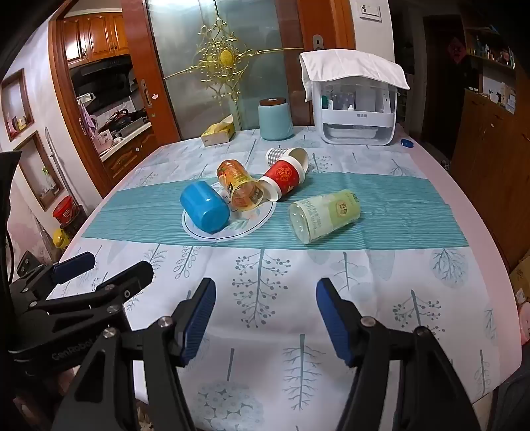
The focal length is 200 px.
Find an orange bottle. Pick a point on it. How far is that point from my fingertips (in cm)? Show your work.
Where the fingertips would meet: pixel (267, 284), depth ≈ 12.9 cm
Orange bottle: pixel (245, 192), depth ≈ 38.2 cm
Ahead = object depth - fingertip depth = 38.2 - 12.9 = 25.3 cm
Right of the fingertips ≈ -4.0 cm
Down from the fingertips ≈ -10.5 cm
Distance = √(ahead² + right² + down²) = √(25.3² + (-4.0)² + (-10.5)²) = 27.7 cm
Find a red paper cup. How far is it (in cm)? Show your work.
Pixel: (286, 174)
Edge pixels: (263, 191), (300, 163)
Span in pixels = √((300 - 263)² + (191 - 163)²) = 46 px
Actual span ≈ 9.0 cm
Depth = focal length × actual span / span in pixels = 200 × 9.0 / 46 = 39.1 cm
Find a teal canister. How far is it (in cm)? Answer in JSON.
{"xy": [273, 111], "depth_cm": 55.8}
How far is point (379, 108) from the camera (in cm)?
46.1
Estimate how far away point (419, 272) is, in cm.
24.0
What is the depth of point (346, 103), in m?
0.471
